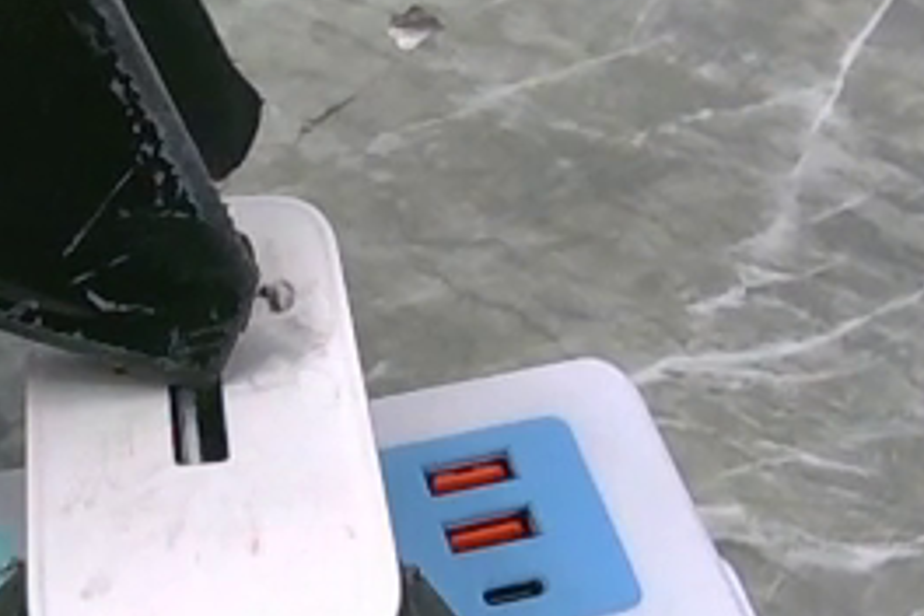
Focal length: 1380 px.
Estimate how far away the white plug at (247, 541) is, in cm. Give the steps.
Physical size ~ 3.1 cm
Edges: (30, 582), (388, 516)
Apparent size = sqrt((388 - 30)**2 + (582 - 516)**2) = 364 px
Distance = focal length * physical size / apparent size = 1380 * 3.1 / 364 = 11.8 cm
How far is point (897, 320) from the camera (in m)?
0.257
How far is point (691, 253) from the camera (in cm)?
26.8
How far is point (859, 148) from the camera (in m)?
0.284
